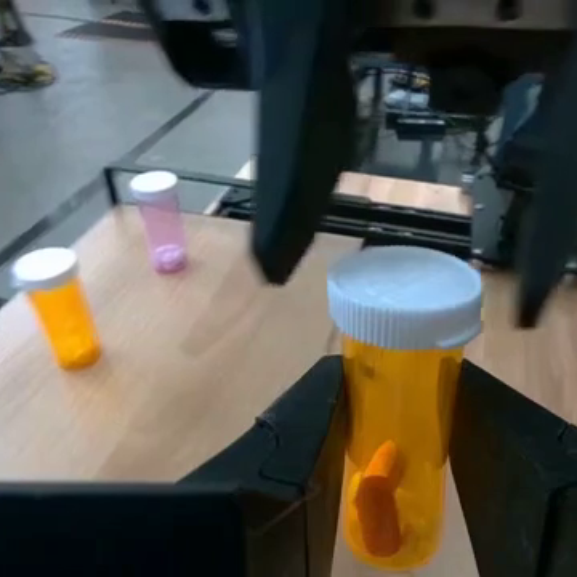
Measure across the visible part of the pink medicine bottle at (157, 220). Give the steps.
Physical size ≈ 6.5 cm
Edge pixels: (152, 171), (164, 273)
Size in pixels = √((164 − 152)² + (273 − 171)²) = 103 px
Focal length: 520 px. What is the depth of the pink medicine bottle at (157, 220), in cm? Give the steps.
Depth = focal length × physical size ÷ size in pixels = 520 × 6.5 ÷ 103 = 32.8 cm
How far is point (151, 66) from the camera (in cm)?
370.1
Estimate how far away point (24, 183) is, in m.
2.349
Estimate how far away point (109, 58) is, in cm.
376.4
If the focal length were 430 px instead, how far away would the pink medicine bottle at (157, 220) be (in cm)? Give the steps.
Depth = focal length × physical size ÷ size in pixels = 430 × 6.5 ÷ 103 = 27.1 cm
